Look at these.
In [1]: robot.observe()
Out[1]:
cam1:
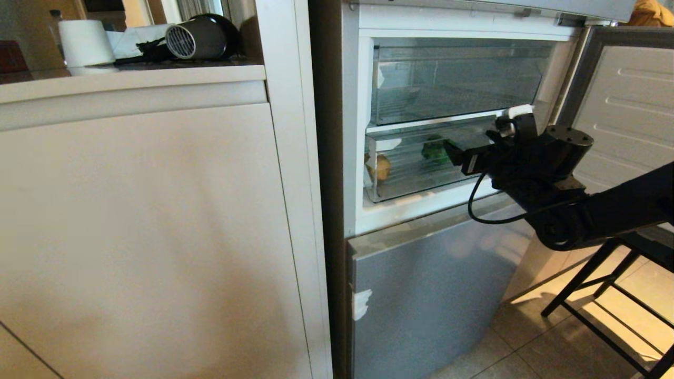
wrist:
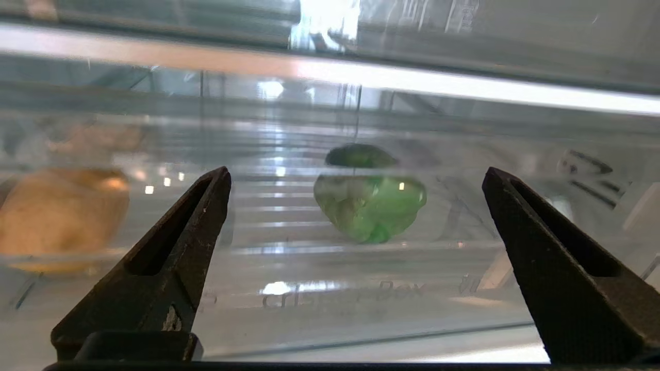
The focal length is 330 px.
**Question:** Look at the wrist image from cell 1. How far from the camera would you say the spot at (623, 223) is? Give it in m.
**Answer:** 0.246

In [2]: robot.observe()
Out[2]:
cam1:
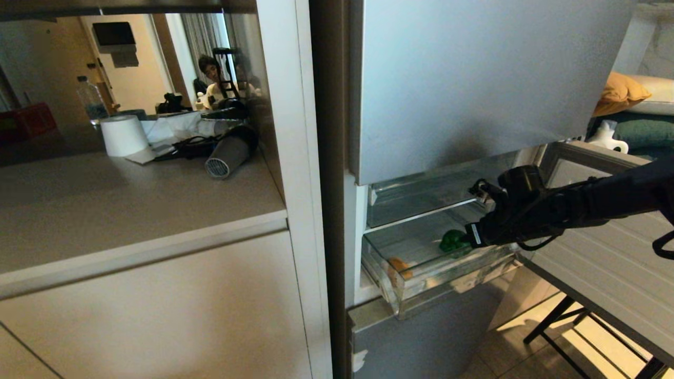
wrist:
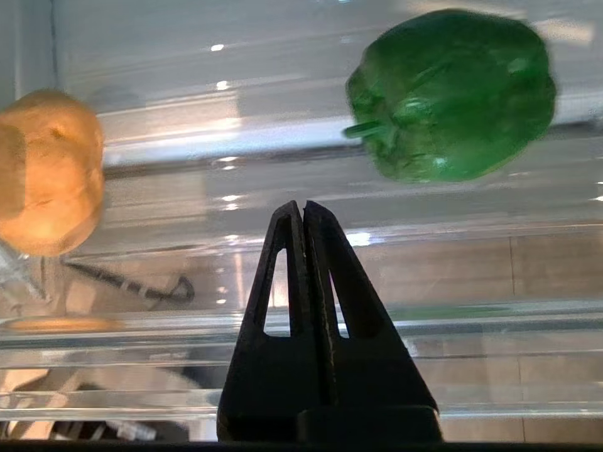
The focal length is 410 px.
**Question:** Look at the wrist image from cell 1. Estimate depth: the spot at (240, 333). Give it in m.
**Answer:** 0.193

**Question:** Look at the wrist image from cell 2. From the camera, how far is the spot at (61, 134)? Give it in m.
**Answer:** 0.210

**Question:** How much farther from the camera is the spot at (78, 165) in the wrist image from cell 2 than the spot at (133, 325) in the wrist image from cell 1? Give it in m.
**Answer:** 0.153

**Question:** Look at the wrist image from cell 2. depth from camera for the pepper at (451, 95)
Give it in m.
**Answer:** 0.169

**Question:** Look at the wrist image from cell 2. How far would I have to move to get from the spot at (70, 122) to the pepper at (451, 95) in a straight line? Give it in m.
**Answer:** 0.194

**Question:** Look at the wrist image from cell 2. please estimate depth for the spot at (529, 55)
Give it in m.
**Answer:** 0.173

